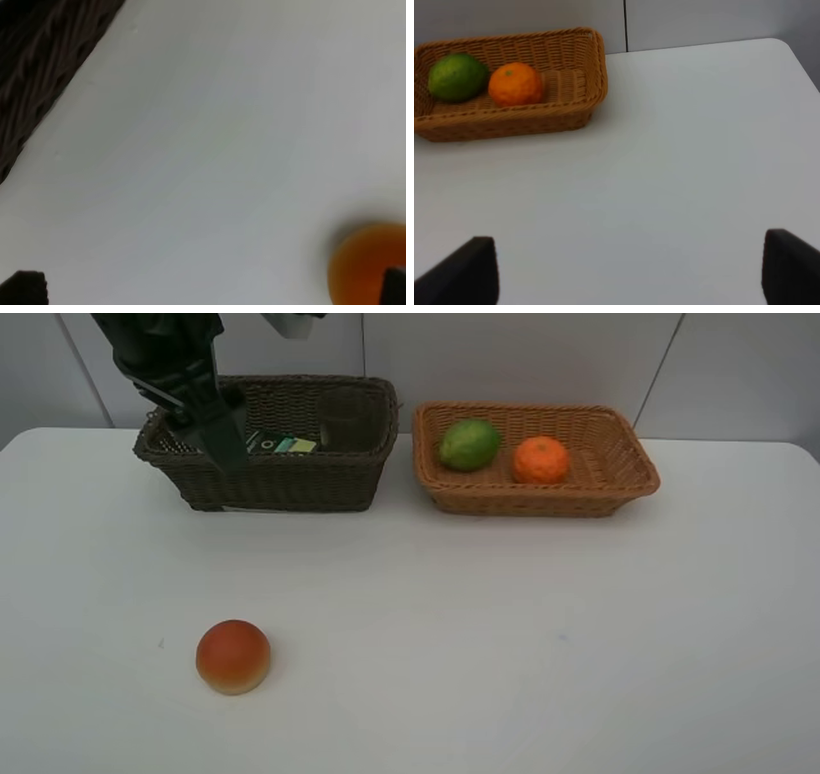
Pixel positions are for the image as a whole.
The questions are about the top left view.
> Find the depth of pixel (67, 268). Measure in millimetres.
347 mm
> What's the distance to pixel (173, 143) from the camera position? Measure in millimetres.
323 mm
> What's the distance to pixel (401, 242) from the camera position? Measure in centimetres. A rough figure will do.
28 cm
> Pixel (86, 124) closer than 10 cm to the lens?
nope
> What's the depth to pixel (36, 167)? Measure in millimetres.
336 mm
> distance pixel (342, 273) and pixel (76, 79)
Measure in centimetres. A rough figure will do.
20 cm
